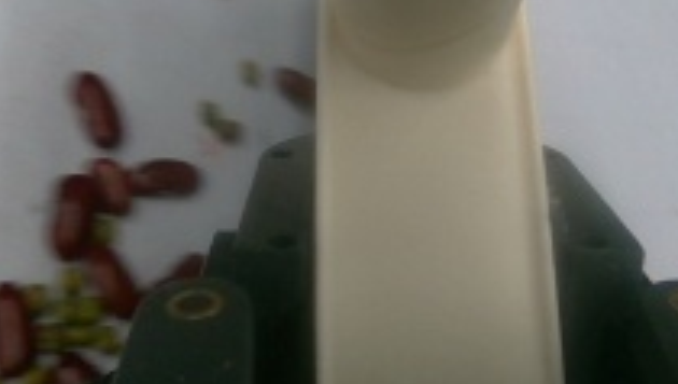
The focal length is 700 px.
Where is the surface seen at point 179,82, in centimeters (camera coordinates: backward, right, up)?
(-15.2, -3.4, 2.4)

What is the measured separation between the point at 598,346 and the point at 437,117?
0.108 ft

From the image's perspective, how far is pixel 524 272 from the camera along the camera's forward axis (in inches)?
3.08

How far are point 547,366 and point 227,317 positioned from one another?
3.4cm

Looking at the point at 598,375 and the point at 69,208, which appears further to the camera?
the point at 69,208

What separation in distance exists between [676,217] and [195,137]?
0.151m

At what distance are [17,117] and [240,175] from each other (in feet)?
0.146

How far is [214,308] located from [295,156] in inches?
1.35

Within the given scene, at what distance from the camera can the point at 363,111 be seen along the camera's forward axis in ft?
0.291

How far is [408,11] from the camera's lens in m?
0.083

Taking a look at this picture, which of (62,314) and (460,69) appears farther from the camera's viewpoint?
(62,314)

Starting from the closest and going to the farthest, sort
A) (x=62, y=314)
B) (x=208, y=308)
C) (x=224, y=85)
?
(x=208, y=308)
(x=62, y=314)
(x=224, y=85)

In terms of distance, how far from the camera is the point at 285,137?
0.159 meters

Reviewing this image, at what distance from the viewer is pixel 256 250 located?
8.2 centimetres

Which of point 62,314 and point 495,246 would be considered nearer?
point 495,246

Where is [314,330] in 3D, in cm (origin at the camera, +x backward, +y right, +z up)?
(-7.9, -0.3, -1.5)

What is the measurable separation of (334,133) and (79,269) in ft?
0.210

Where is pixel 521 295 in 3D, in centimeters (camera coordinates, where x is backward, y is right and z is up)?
(-7.7, 2.0, -1.1)

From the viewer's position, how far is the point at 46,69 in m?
0.139

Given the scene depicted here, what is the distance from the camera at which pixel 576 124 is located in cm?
20.9

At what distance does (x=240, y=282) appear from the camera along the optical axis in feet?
0.266

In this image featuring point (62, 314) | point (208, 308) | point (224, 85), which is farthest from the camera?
point (224, 85)

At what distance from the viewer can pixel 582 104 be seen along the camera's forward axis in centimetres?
21.4
